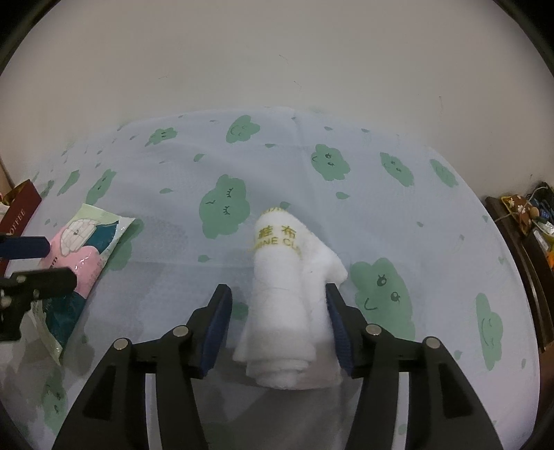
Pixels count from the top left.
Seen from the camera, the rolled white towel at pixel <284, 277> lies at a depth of 0.088 m.
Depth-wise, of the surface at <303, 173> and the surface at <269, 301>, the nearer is the surface at <269, 301>.
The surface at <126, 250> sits 0.143 m from the camera.
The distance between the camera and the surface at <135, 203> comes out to 0.178 m.
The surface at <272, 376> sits 0.067 m from the camera.
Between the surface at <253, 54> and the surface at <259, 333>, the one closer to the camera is the surface at <259, 333>.
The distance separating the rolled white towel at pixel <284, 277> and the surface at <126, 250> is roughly 0.137 m.
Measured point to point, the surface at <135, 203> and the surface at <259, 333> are 0.181 m apart.
